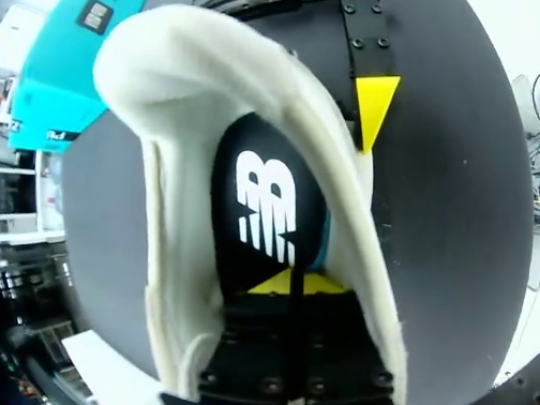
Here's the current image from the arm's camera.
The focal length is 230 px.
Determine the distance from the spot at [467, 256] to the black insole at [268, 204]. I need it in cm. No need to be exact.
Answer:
13 cm
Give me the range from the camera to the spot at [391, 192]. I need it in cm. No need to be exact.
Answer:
12 cm
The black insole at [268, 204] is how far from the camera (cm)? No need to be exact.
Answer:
11 cm
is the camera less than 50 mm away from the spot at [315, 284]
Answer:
No
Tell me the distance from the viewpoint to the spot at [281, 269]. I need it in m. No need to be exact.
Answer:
0.11 m
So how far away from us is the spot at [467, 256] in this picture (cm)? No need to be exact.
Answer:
10 cm
